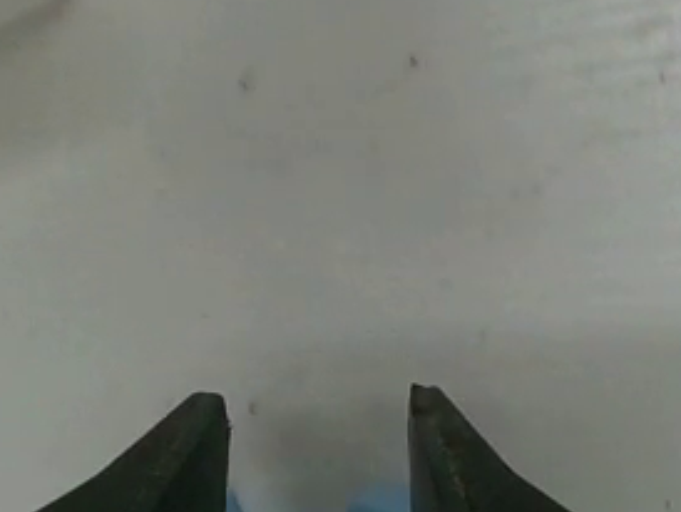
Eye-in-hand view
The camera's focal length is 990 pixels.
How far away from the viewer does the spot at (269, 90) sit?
roughly 7.5 in
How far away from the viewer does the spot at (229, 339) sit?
roughly 7.7 in
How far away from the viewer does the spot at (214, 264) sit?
roughly 7.7 in
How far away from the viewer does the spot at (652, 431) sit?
roughly 6.7 in
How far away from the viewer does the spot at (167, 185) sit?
roughly 7.8 in
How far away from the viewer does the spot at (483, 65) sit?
roughly 7.0 in
